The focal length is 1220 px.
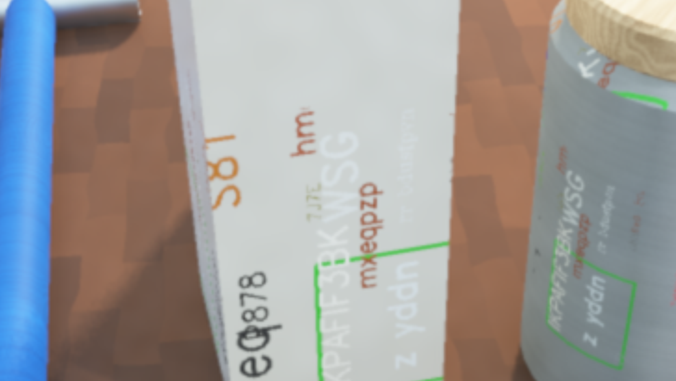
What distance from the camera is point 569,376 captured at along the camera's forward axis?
39.4 cm

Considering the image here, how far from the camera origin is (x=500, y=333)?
0.44 meters

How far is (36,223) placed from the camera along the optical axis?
46.3 cm

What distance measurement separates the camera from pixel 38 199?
0.48 meters

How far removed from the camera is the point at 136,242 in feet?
1.60

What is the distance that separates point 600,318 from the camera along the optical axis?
0.37 meters
